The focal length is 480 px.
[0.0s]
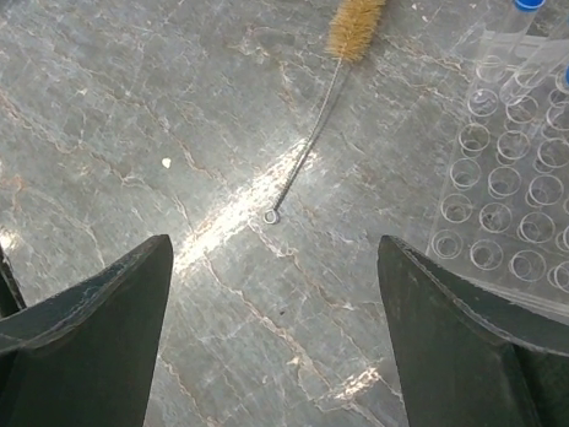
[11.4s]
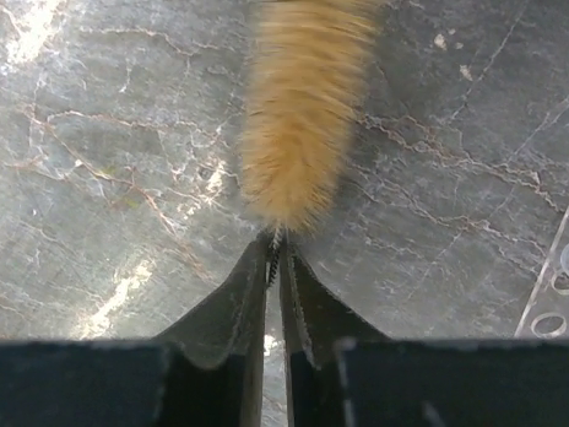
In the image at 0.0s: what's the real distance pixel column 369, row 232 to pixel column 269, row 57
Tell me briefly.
About 136 millimeters, straight-line.
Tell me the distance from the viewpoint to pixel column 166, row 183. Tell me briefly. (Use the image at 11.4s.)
Roughly 141 millimeters.
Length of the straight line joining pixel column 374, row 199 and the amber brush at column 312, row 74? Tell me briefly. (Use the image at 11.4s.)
Close to 52 millimeters.
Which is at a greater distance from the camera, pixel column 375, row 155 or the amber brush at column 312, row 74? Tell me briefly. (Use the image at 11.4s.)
My answer is pixel column 375, row 155.
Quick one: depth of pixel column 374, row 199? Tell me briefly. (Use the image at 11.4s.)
About 140 millimeters from the camera.
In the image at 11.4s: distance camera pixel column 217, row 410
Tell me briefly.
Roughly 46 millimeters.
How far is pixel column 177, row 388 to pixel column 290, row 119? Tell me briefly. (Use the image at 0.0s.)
~186 millimeters
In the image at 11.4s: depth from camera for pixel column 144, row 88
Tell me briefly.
Roughly 125 millimeters from the viewpoint.
